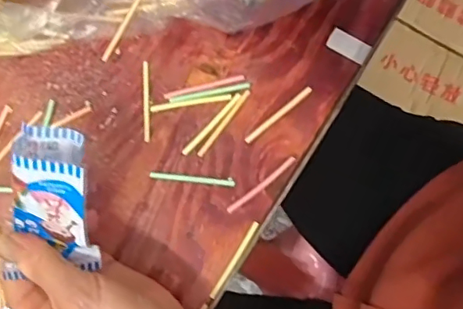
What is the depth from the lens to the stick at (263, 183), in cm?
37.8
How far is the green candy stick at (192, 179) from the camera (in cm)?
37.9
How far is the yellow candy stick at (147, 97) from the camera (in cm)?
39.2
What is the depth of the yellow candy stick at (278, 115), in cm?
38.9
